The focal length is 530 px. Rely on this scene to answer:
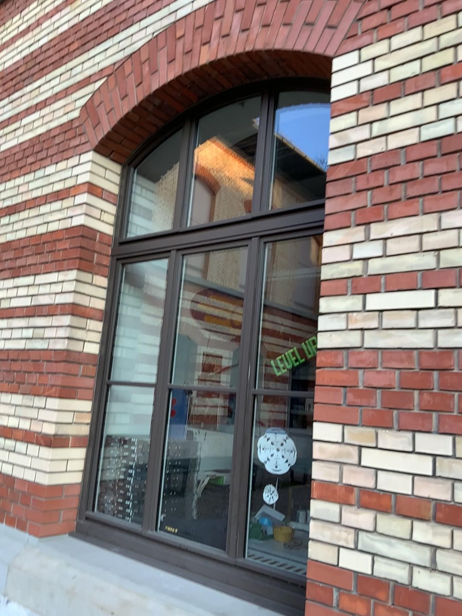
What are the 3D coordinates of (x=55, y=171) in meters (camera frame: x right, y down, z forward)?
(-1.19, -0.93, 3.63)

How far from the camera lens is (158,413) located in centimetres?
293

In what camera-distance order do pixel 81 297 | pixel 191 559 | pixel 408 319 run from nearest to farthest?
pixel 408 319, pixel 191 559, pixel 81 297

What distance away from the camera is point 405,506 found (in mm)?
1781

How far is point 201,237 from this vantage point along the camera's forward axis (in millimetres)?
2961

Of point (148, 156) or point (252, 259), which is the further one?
point (148, 156)

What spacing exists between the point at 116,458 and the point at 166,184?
192cm

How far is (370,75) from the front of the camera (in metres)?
2.18

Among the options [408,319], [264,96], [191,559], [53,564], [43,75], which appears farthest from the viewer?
[43,75]

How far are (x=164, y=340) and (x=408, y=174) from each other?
1604 millimetres

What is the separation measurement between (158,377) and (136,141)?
5.07 feet

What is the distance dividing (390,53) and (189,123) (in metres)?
1.61

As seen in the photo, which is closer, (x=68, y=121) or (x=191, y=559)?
(x=191, y=559)

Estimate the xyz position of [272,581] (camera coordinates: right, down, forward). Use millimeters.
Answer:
(181, 1198, 2345)

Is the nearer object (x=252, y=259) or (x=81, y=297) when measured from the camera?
(x=252, y=259)

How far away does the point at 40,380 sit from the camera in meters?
3.29

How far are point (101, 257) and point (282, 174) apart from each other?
2.12 m

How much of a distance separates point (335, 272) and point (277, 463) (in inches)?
37.9

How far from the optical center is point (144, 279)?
3614 mm

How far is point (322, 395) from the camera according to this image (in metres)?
2.05

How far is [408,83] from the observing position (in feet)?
6.77

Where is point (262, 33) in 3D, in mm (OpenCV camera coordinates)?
(155, -1366, 2652)

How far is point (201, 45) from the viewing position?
293 centimetres
